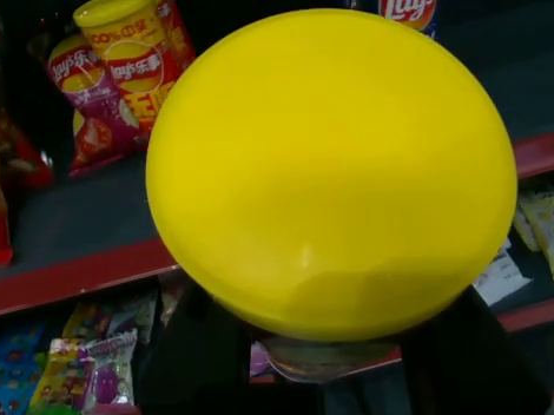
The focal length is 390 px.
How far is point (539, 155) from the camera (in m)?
0.407
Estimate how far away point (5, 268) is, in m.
0.442
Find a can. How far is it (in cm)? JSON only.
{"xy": [118, 22], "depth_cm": 31.7}
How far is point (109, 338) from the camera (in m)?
0.795
